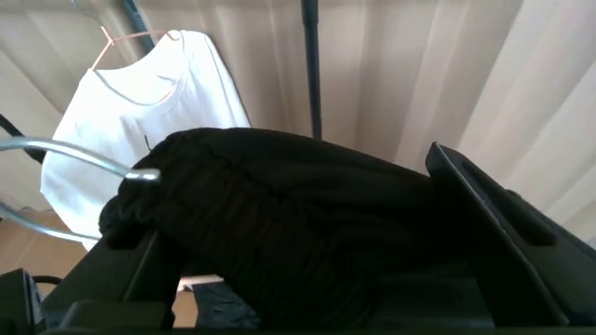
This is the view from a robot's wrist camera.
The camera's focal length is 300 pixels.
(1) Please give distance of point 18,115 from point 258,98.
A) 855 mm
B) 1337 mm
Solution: A)
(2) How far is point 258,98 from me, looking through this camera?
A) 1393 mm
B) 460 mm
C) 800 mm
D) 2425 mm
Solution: C)
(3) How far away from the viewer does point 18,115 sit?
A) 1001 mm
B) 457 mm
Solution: A)
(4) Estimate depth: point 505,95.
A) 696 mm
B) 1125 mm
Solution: A)
